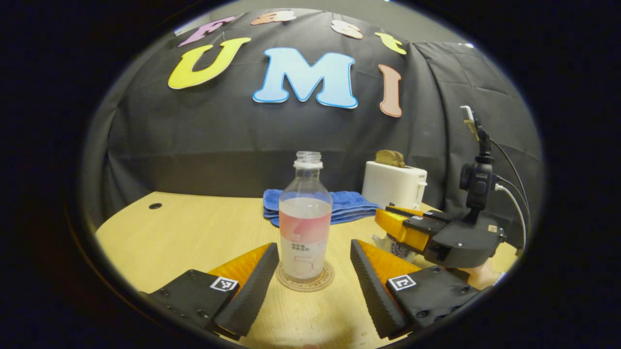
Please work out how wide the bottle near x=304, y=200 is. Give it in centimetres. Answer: ~5.4 centimetres
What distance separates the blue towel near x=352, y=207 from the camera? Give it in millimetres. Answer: ~431 millimetres
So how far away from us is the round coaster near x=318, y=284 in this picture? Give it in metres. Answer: ~0.179 metres
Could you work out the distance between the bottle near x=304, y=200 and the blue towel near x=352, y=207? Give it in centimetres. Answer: ~31.8 centimetres
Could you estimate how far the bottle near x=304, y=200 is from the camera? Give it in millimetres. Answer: ~148 millimetres
